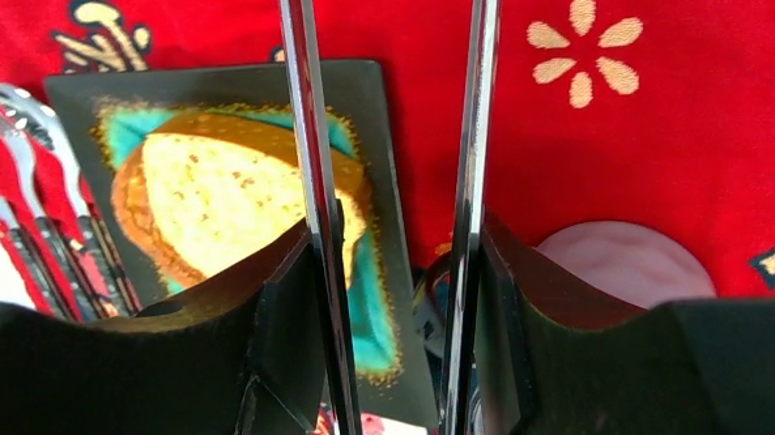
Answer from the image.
Is the knife seen at (24, 246) positioned to the left or right of the gripper in this frame?
=> left
Give me the side offset to the cutlery seen at (33, 118), measured from the fingertips.
=> 22.3 cm to the left
